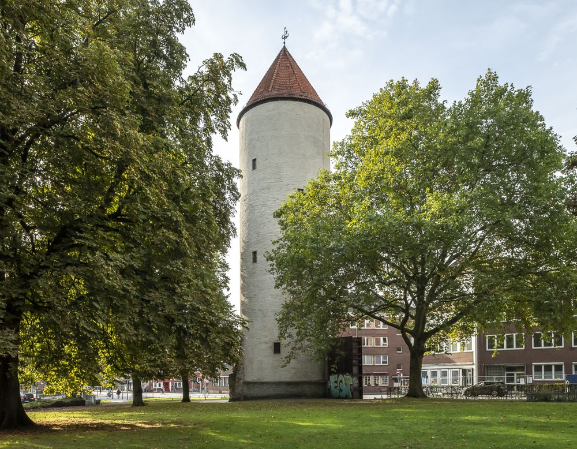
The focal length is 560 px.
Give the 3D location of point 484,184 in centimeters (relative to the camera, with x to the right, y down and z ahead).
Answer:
(1008, -206, 2900)

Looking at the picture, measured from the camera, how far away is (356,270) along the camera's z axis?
96.6ft

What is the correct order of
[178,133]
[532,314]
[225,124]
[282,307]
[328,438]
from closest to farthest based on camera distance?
[328,438] < [178,133] < [225,124] < [532,314] < [282,307]

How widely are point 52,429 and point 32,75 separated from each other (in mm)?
10810

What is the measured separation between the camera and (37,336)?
1798cm

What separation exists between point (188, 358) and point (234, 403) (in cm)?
1870

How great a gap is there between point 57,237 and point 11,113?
399 cm

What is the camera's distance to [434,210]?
85.8 feet

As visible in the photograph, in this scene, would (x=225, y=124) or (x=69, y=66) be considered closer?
(x=69, y=66)

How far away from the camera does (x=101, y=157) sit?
16.0 meters

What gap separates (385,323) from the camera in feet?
109

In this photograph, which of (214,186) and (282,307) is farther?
(282,307)

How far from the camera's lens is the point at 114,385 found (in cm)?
2005

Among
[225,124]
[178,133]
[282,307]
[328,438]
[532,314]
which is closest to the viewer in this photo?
[328,438]

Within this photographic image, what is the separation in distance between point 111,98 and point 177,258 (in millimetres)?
5092

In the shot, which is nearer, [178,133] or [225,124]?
[178,133]

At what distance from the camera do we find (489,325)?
30.3 m

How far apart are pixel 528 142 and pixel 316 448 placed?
21549 millimetres

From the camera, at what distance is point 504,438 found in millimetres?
13961

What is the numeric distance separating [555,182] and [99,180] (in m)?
22.3

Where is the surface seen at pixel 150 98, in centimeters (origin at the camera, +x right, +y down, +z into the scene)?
(-456, -414, 1859)

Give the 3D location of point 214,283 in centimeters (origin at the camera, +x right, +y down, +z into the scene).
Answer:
(-294, 232, 2233)

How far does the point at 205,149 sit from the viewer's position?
22.0 metres
